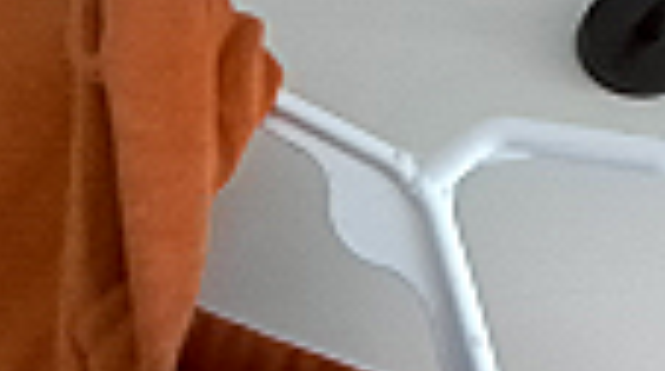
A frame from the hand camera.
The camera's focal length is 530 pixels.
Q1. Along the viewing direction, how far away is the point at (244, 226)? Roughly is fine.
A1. approximately 9 inches

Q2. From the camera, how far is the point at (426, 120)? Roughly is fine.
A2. approximately 9 inches

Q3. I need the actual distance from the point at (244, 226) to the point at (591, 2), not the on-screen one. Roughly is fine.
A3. approximately 7 inches

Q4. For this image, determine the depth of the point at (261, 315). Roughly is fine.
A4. approximately 8 inches

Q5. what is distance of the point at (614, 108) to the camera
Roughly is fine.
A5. approximately 8 inches

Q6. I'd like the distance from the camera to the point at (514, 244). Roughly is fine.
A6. approximately 8 inches

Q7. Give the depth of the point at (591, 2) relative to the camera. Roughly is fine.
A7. approximately 8 inches

